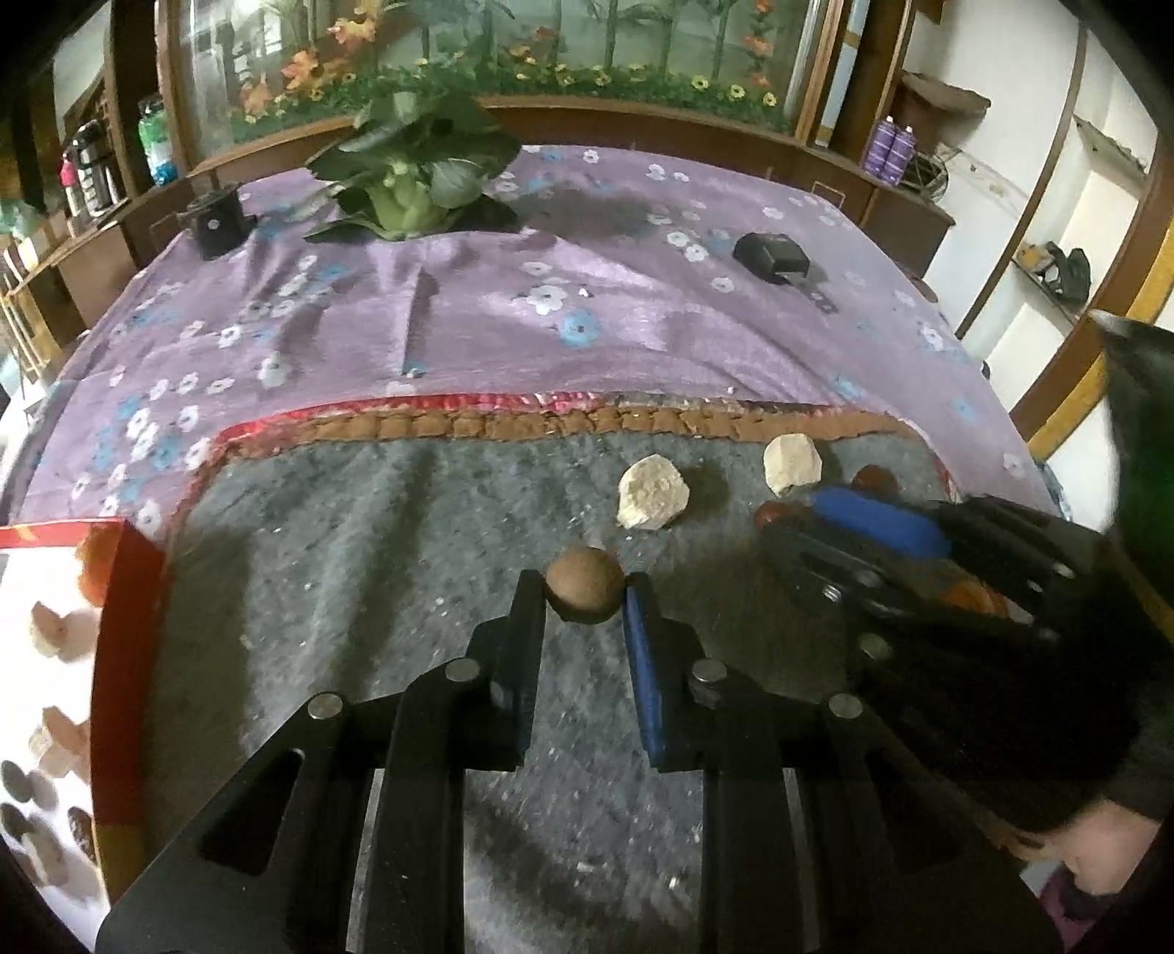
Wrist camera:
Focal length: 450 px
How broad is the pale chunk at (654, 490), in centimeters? 2.8 centimeters.
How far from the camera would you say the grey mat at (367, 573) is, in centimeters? 14.4 centimeters.
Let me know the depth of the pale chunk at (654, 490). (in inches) 6.3 inches.
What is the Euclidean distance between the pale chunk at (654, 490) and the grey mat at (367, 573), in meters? 0.106 meters.
